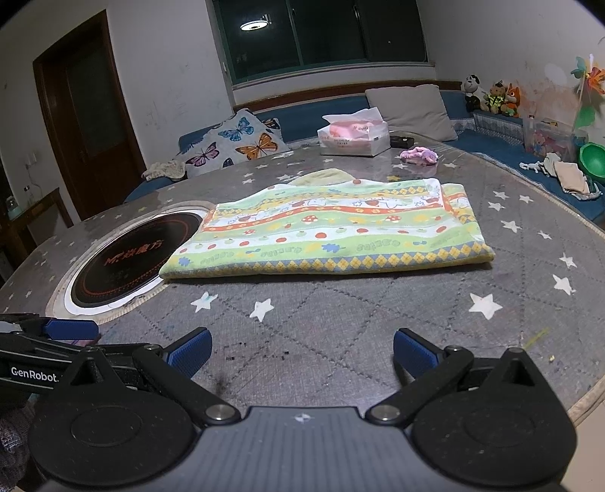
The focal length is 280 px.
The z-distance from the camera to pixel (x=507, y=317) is 151 millimeters.
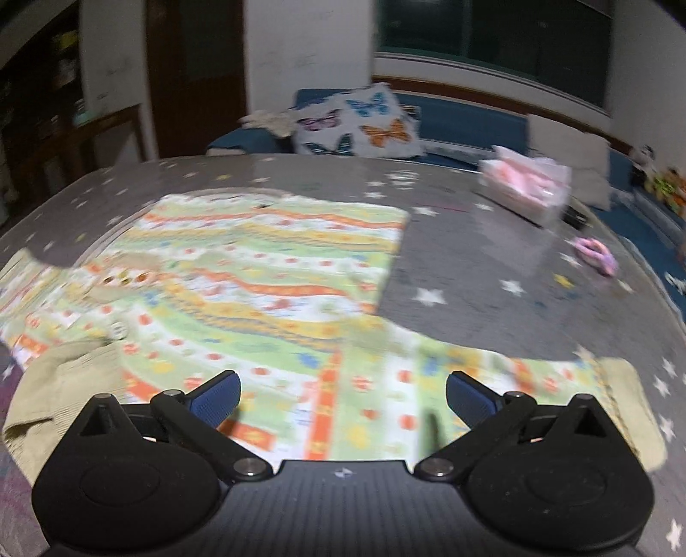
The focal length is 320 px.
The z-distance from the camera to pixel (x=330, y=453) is 149 millimeters.
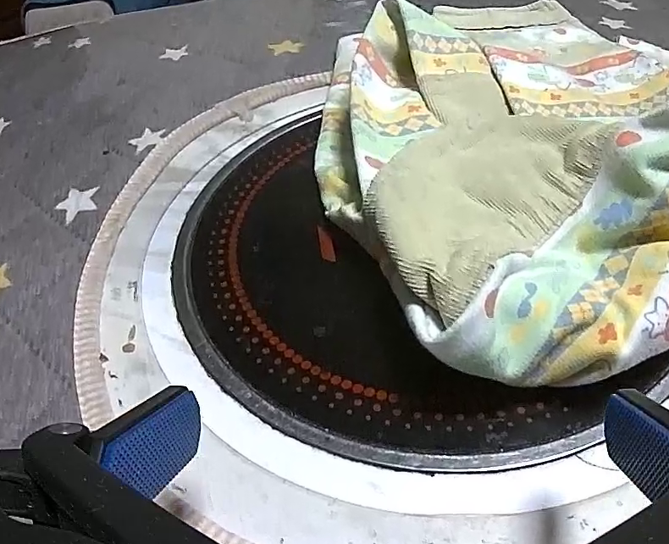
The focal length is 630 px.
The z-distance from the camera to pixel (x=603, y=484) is 175 millimeters.
